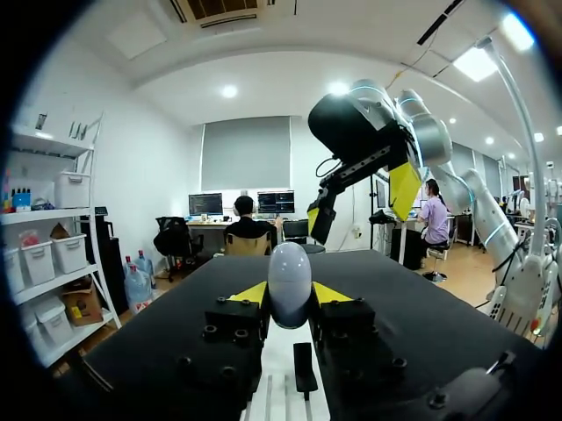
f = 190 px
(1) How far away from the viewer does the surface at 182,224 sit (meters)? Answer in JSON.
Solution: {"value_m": 1.881}
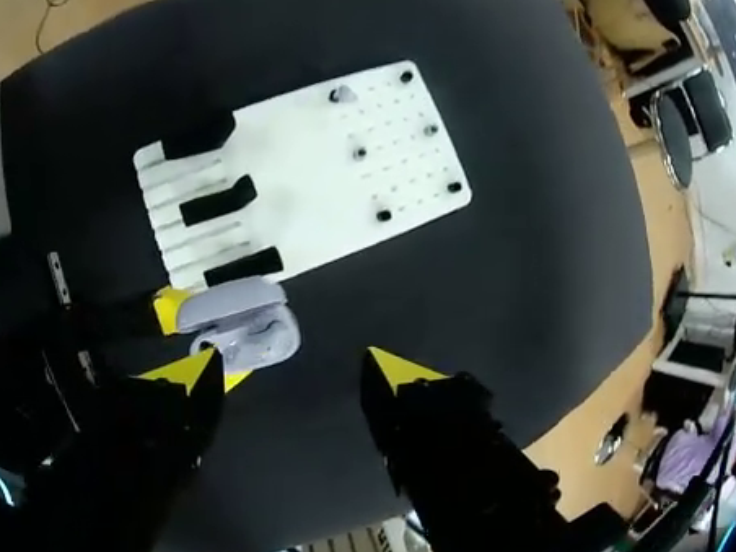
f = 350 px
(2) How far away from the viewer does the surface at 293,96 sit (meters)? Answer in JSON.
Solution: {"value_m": 0.282}
